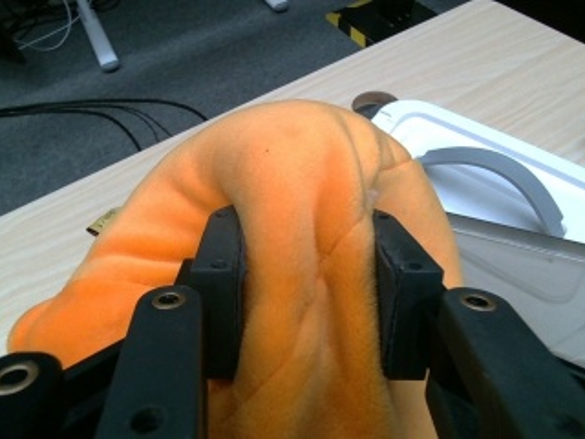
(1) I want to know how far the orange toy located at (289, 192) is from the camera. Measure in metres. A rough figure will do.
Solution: 0.09 m
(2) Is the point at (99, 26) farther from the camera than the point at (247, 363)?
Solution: yes
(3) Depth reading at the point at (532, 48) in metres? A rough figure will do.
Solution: 0.46 m
